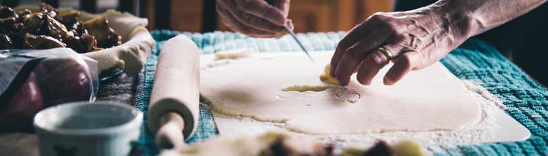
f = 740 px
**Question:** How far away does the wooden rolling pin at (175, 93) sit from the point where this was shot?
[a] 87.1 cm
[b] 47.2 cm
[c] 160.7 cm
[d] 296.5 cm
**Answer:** a

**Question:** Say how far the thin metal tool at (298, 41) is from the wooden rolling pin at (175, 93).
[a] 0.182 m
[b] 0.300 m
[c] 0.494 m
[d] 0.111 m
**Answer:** b

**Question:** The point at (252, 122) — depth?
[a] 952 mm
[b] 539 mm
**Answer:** a

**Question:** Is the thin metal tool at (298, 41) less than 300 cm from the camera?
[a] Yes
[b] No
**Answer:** a

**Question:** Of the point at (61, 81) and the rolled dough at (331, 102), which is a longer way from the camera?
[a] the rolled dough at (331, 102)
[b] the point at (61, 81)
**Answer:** a

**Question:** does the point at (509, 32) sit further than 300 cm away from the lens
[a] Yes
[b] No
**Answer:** b

